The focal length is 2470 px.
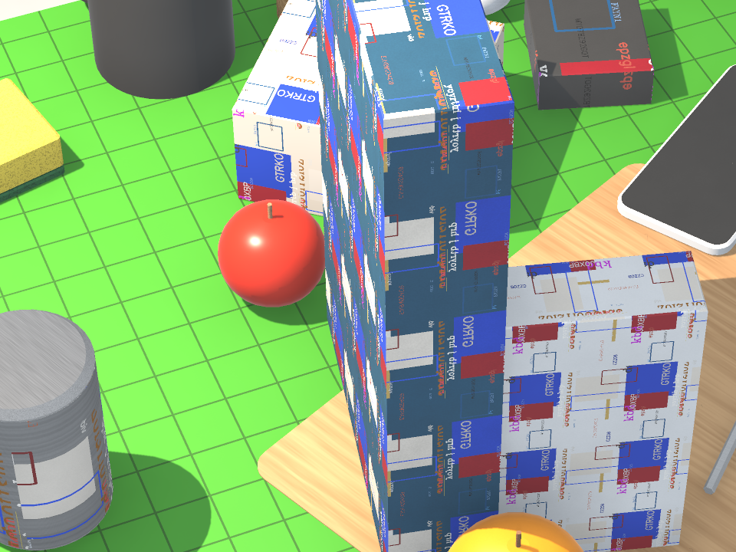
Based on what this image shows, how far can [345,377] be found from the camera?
1328 millimetres

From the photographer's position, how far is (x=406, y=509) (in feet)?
3.977

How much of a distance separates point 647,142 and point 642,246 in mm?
89

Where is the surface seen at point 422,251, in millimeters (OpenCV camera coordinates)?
(24, -11, 1084)

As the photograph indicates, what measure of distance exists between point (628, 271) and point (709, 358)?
0.215m

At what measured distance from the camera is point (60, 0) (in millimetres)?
2536

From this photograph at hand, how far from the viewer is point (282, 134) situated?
1403 millimetres

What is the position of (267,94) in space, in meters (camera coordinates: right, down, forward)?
(-0.057, -0.103, 1.409)

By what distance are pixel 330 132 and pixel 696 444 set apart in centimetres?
26.5

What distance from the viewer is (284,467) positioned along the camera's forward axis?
1.310 meters

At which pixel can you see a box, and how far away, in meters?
[602, 395], 1.179 meters

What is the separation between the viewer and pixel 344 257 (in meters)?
1.248

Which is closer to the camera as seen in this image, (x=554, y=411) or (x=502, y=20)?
(x=554, y=411)

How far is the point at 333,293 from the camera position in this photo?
1.326 metres

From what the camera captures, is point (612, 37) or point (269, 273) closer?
point (269, 273)

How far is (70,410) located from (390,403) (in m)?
0.165

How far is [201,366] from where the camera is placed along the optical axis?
1361 millimetres

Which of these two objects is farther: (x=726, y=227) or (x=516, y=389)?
(x=726, y=227)
